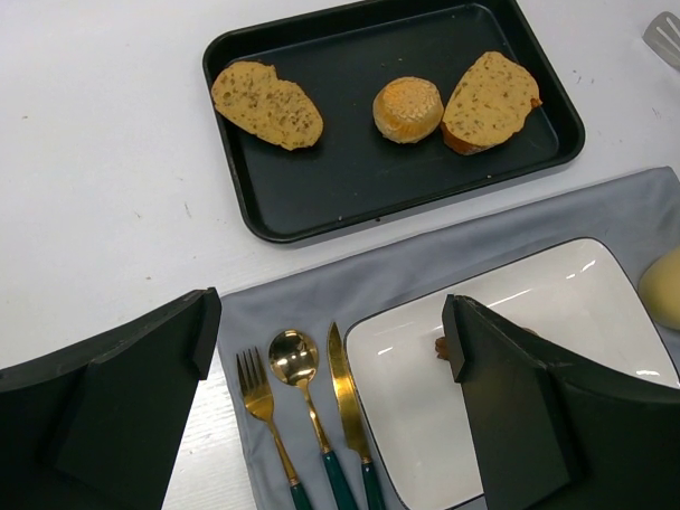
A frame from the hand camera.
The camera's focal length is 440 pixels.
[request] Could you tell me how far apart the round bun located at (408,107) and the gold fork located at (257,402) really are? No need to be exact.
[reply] about 0.29 metres
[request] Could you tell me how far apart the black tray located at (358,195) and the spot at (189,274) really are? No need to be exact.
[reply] about 0.17 metres
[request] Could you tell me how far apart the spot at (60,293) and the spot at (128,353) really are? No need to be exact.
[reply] about 0.36 metres
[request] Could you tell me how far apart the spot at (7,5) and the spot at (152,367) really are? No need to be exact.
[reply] about 0.58 metres
